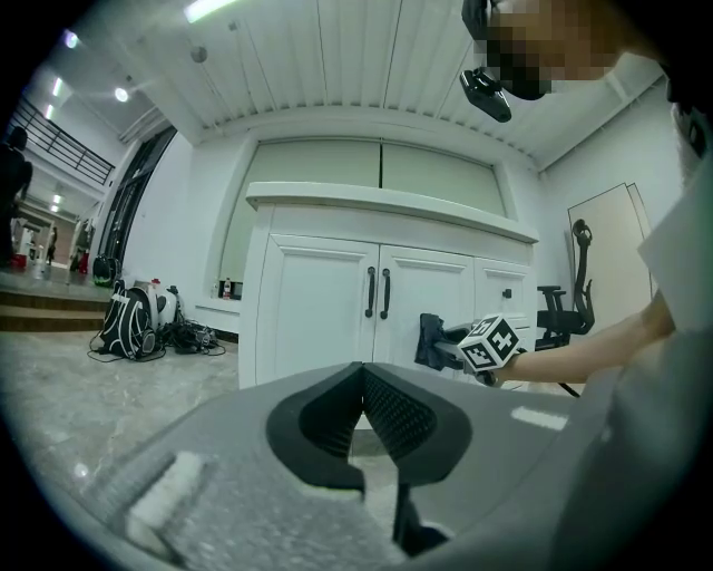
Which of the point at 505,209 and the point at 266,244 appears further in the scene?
the point at 505,209

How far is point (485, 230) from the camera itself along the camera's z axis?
1.457 ft

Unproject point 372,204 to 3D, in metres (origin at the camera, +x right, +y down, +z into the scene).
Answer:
(0.037, -0.193, 0.398)

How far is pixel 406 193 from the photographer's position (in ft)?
1.31

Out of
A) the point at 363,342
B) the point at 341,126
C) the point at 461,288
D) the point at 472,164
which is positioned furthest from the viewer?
the point at 472,164

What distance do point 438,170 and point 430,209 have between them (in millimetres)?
1941

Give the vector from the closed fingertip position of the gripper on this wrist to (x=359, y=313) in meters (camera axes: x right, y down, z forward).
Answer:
(-0.005, 0.023, 0.278)

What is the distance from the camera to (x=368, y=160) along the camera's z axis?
1.72 meters

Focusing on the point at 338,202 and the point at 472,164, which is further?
the point at 472,164

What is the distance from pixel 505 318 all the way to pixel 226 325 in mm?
1818

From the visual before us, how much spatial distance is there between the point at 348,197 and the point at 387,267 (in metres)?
0.20

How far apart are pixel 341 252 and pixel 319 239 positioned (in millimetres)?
64

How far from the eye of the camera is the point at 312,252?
0.39 m

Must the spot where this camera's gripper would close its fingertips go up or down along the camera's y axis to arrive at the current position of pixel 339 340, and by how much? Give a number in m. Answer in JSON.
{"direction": "down", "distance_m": 0.085}

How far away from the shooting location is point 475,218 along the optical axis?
0.41 meters

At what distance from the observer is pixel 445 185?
5.552 feet

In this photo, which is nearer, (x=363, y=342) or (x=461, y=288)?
(x=363, y=342)

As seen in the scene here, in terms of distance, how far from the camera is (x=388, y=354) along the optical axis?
0.38 meters

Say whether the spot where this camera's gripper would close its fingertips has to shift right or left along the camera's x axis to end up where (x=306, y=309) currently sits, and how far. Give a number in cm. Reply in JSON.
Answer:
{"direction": "left", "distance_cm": 12.7}

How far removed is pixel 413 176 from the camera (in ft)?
5.56

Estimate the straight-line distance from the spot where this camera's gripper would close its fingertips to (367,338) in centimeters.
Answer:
28.6

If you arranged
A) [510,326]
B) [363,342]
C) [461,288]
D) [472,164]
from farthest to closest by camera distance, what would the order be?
[472,164] → [461,288] → [363,342] → [510,326]

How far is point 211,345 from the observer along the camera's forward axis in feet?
3.31

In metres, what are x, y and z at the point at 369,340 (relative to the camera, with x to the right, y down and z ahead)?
(0.027, 0.140, 0.383)

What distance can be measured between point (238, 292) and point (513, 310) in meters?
2.00

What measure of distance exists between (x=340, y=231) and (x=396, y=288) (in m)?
0.20

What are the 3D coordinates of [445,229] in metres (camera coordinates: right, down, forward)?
(0.248, -0.149, 0.436)
